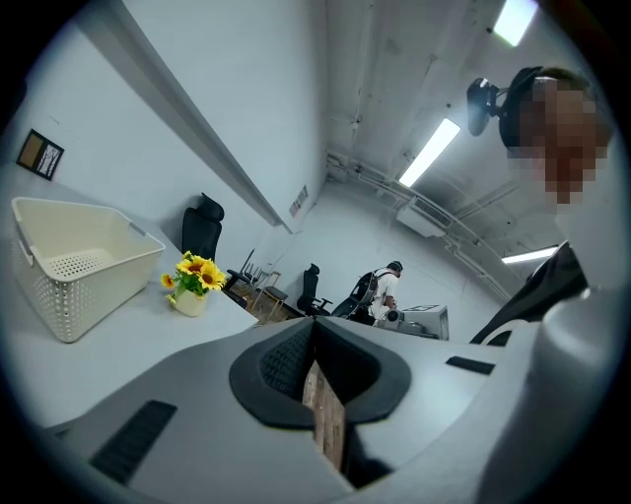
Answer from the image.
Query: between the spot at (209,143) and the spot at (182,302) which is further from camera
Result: the spot at (209,143)
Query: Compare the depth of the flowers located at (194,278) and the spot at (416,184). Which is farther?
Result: the spot at (416,184)
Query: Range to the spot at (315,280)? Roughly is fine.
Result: 2.7 m
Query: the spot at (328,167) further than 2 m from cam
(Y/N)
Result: Y
